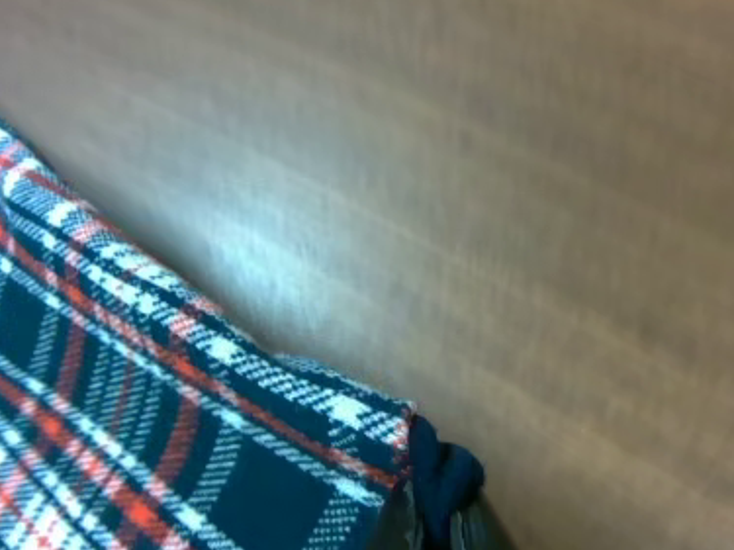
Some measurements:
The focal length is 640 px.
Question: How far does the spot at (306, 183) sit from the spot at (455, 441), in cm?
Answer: ~10.1 cm

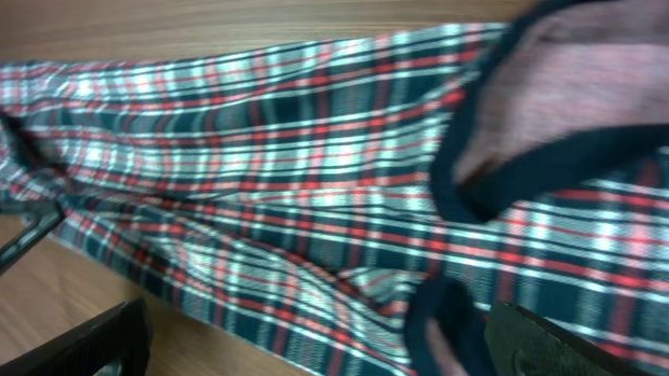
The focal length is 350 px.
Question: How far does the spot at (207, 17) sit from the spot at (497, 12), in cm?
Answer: ~23.3 cm

